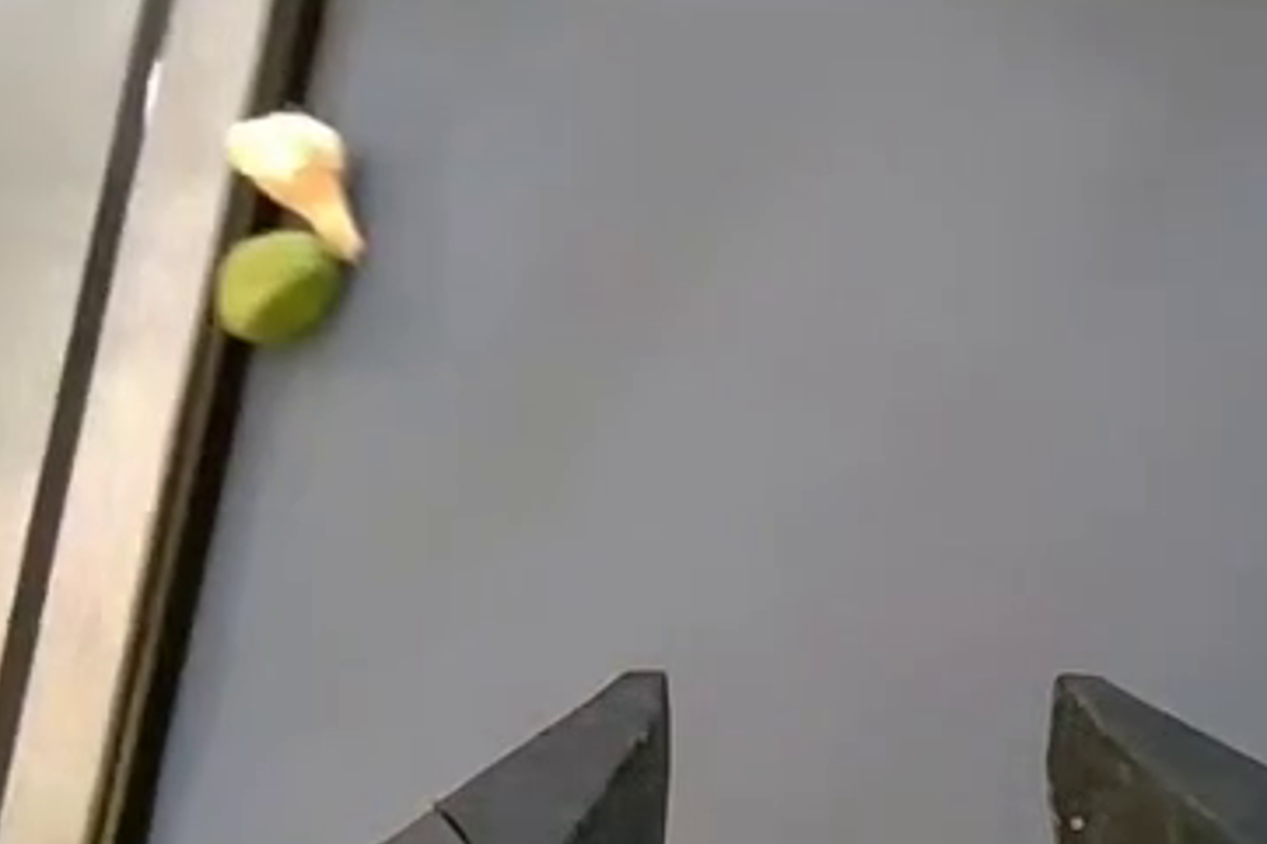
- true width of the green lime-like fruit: 0.049 m.
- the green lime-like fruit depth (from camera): 0.493 m.
